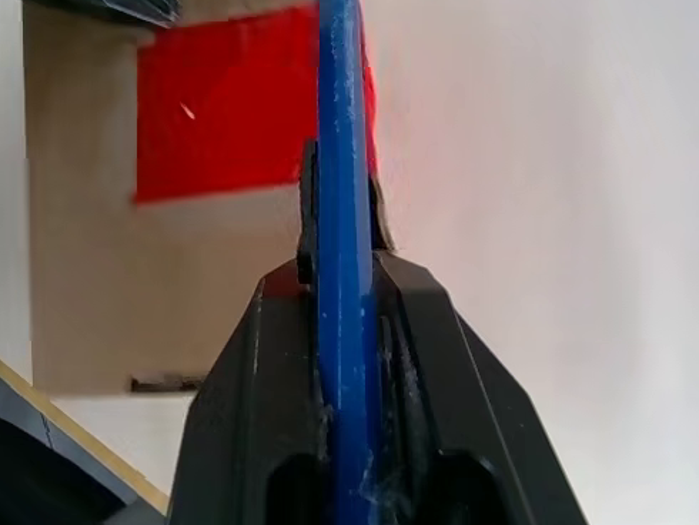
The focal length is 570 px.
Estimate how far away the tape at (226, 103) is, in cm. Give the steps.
True size ≈ 4.4 cm
Edges: (226, 22), (226, 191)
Apparent size = 191 − 22 = 169 px
Distance = focal length × true size / apparent size = 570 × 4.4 / 169 = 14.8 cm
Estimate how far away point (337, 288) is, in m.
0.067
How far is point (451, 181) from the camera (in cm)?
19.8
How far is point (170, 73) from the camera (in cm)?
14.5
